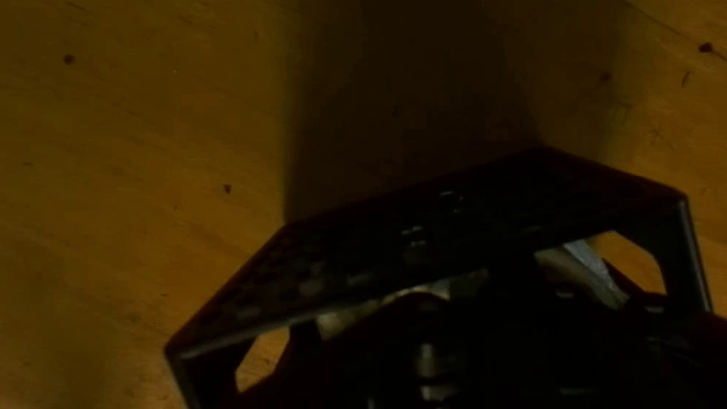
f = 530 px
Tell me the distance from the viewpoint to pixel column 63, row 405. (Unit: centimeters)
Approximately 29.9 centimeters.
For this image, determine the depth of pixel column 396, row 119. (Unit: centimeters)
Approximately 25.1 centimeters.
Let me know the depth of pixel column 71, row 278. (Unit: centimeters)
Approximately 28.3 centimeters.
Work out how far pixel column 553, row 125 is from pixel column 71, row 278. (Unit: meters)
Approximately 0.250 meters.
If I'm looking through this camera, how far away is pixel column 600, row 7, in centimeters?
Approximately 23.2 centimeters.
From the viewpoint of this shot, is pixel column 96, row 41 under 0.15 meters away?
No.
